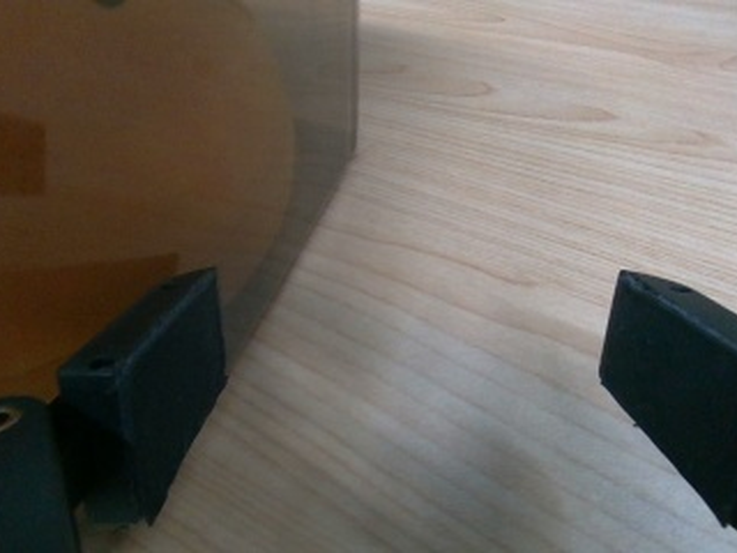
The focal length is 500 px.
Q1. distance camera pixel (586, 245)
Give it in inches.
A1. 6.2 in

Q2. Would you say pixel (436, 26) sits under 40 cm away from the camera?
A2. yes

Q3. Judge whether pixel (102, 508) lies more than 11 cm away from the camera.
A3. no

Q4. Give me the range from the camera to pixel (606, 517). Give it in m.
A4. 0.110 m

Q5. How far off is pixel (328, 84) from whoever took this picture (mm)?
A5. 157 mm

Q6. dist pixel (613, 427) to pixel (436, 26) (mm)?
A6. 211 mm

